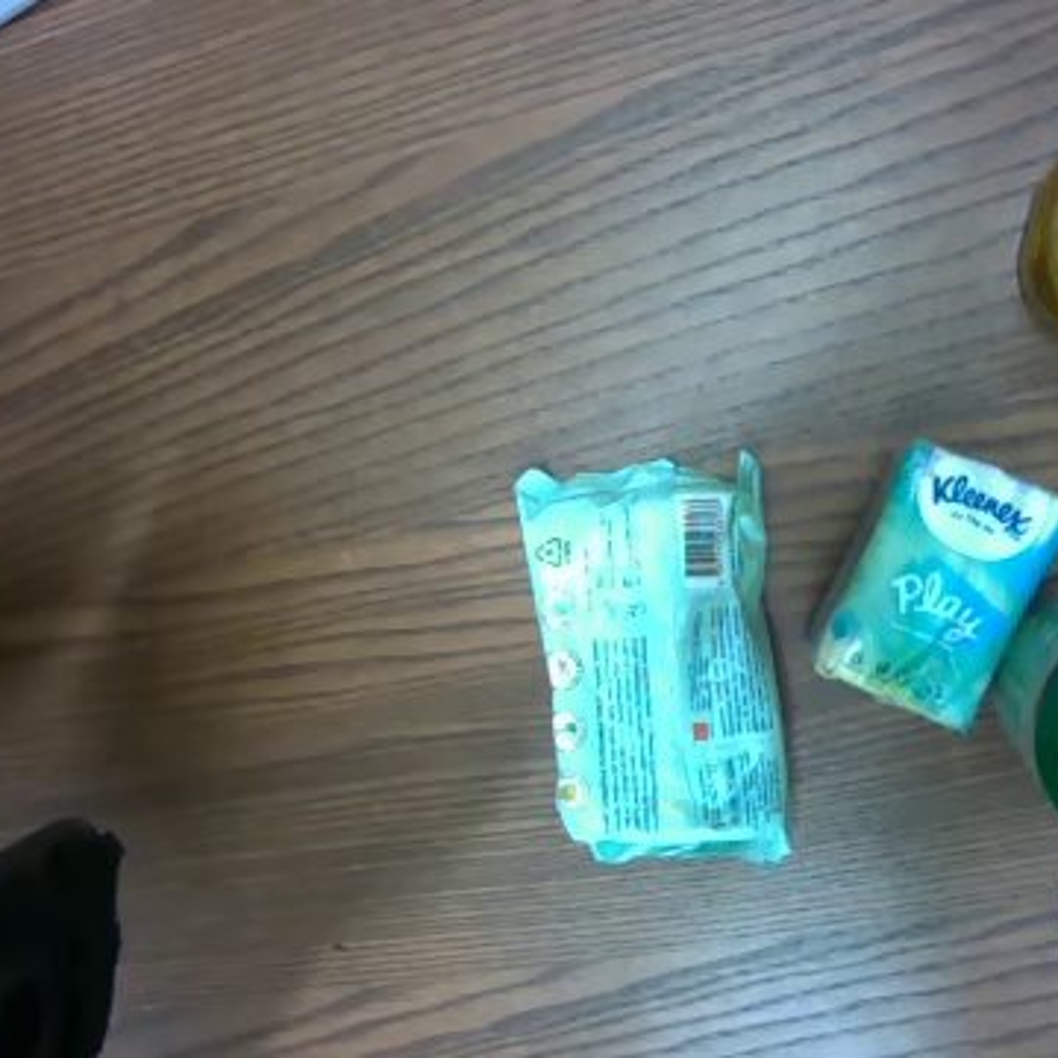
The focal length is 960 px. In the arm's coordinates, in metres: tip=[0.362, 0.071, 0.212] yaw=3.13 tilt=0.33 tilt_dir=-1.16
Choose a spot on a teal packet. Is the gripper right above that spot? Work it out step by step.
Teal packet: at (645, 533)
Where the gripper would land: (709, 559)
Gap right in the image: about -0.020 m
Gap up in the image: about 0.008 m
Image right, in the arm's axes = (cos(yaw), sin(yaw)) = (cos(3.13), sin(3.13)) = (-1.000, 0.012)
Image up, in the arm's axes = (-sin(yaw), cos(yaw)) = (-0.012, -1.000)
Move = gap right * image right + gap up * image up = -0.020 * (-1.000, 0.012) + 0.008 * (-0.012, -1.000) = (0.020, -0.008) m
Target = tip + move = (0.362, 0.071) + (0.020, -0.008) = (0.382, 0.063) m
Length of the move = sqrt(0.020^2 + (-0.008)^2) = 0.022 m
Lined up (within 0.02 m)? 0.022 >= 0.02, so no
